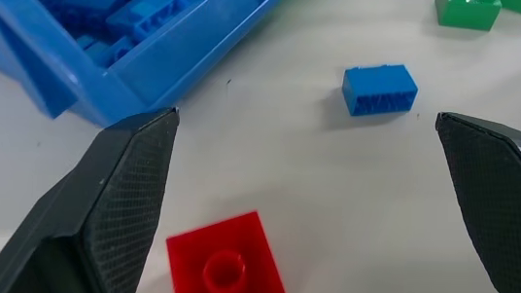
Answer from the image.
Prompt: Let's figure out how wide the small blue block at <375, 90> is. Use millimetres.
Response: Roughly 24 mm

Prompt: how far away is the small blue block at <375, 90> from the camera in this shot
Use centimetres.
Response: Roughly 18.9 cm

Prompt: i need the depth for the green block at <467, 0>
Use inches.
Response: Roughly 9.5 in

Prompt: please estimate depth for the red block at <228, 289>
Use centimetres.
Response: Roughly 11.6 cm

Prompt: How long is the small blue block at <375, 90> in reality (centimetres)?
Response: Roughly 3.6 cm

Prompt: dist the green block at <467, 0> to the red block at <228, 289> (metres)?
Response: Roughly 0.219 m

